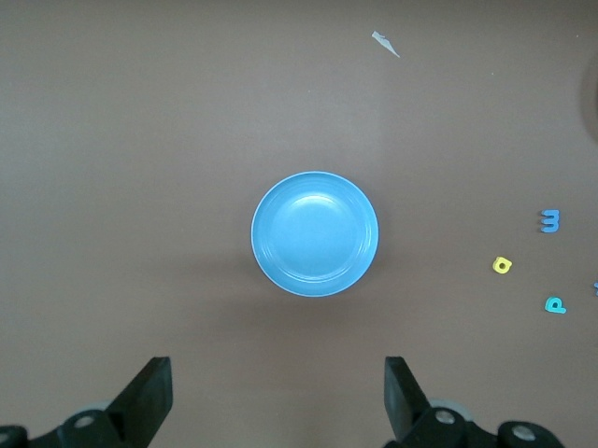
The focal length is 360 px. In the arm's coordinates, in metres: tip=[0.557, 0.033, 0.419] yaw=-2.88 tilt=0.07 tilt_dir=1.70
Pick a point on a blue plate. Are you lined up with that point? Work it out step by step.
Blue plate: pixel (314, 226)
Going straight down, the gripper lands at: (297, 226)
Gap right in the image ≈ 0.026 m
Gap up in the image ≈ 0.000 m
Image right, in the arm's axes = (cos(yaw), sin(yaw)) = (cos(-2.88), sin(-2.88)) = (-0.966, -0.259)
Image up, in the arm's axes = (-sin(yaw), cos(yaw)) = (0.259, -0.966)
Move = gap right × image right + gap up × image up = 0.026 × (-0.966, -0.259) + 0.000 × (0.259, -0.966) = (-0.025, -0.007) m
New position = tip + move = (0.557, 0.033) + (-0.025, -0.007) = (0.532, 0.026) m
Length of the move = √((-0.025)² + (-0.007)²) = 0.026 m
Lined up (within 0.02 m)? 0.026 ≥ 0.02, so no
